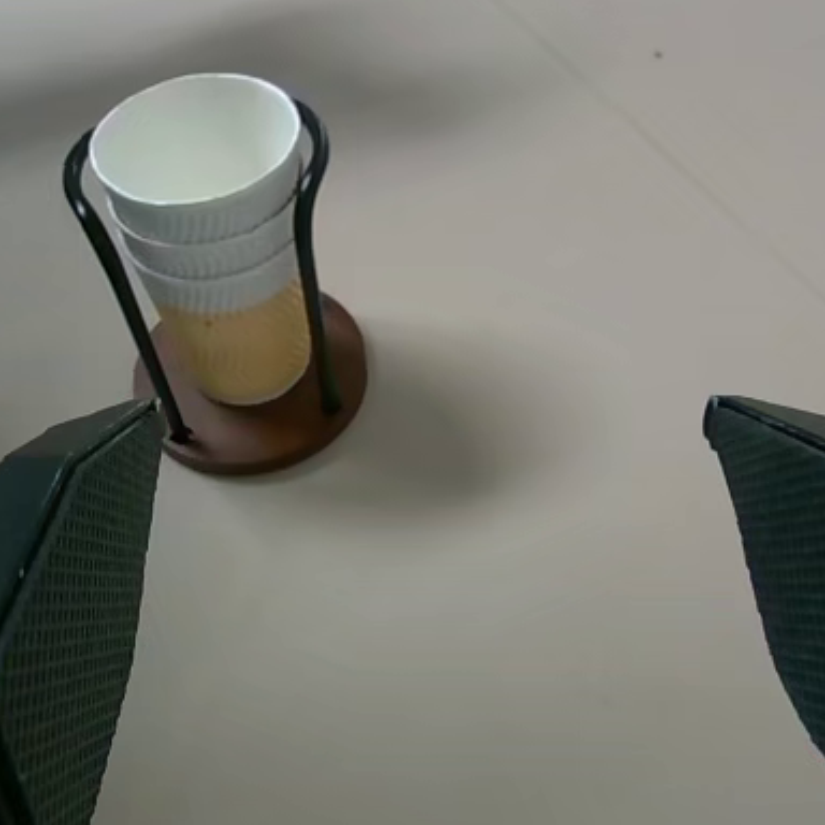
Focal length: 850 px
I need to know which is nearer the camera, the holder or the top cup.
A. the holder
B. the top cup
B.

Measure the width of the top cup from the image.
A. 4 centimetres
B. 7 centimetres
B.

